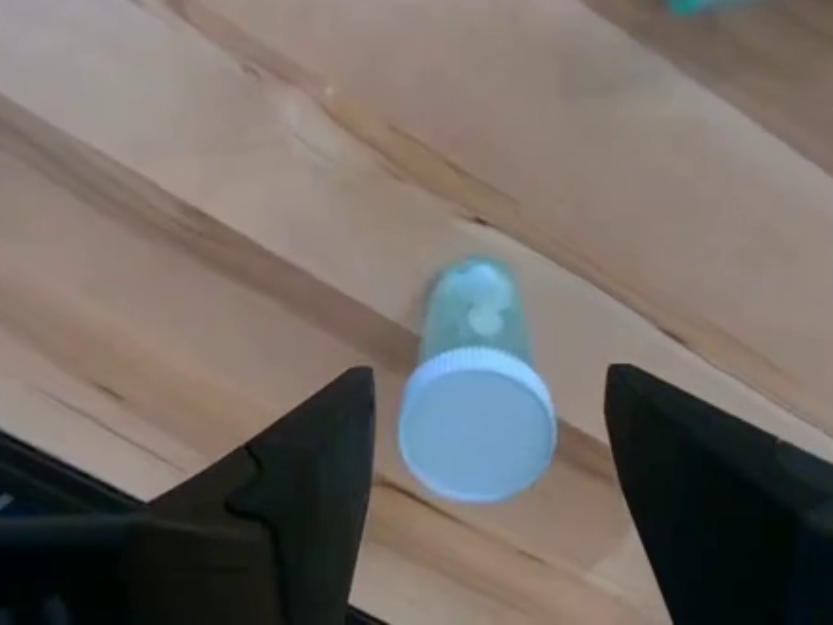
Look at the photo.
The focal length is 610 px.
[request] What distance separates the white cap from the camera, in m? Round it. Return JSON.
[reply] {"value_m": 0.10}
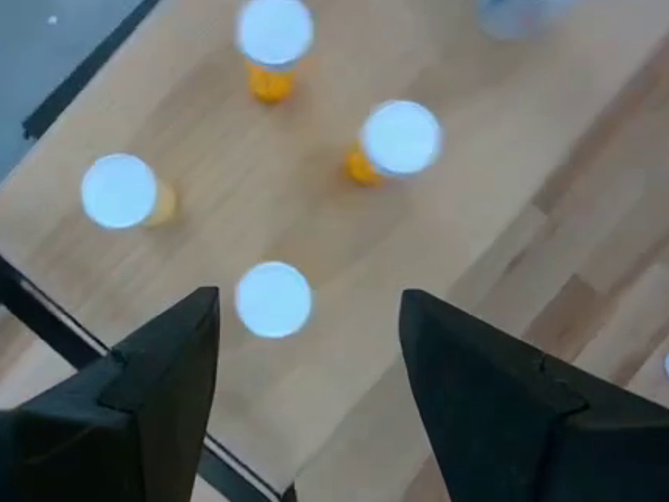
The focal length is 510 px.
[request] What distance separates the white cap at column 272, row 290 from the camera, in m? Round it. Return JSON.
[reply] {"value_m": 0.18}
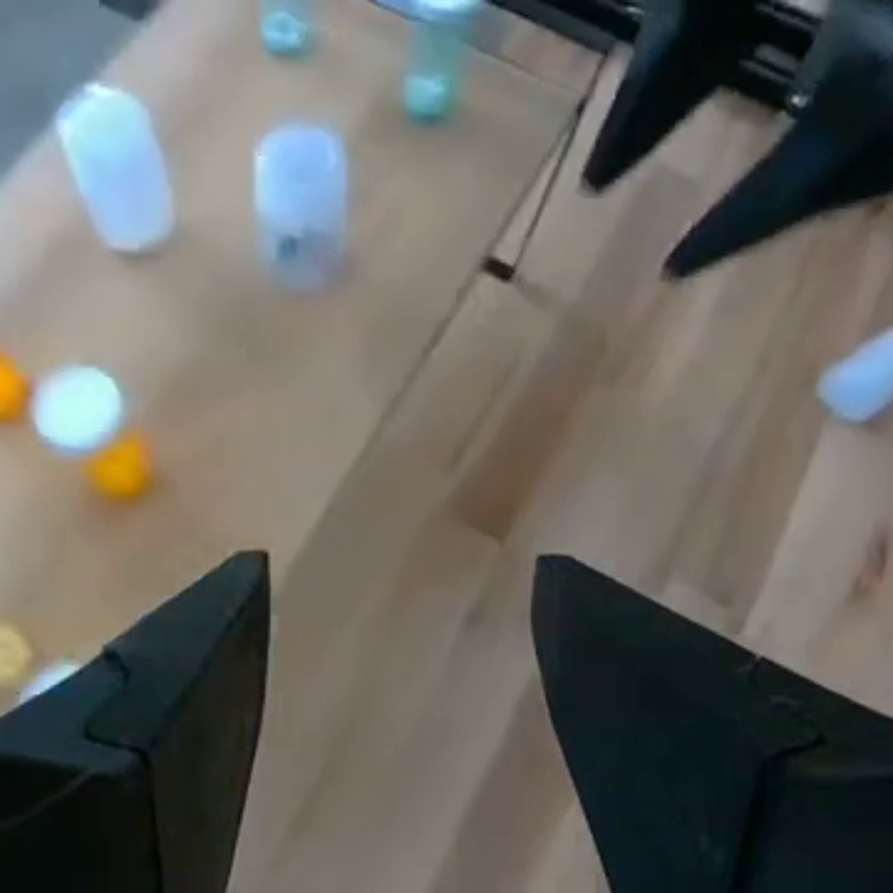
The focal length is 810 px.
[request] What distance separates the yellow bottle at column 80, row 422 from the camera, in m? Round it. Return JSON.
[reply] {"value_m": 0.24}
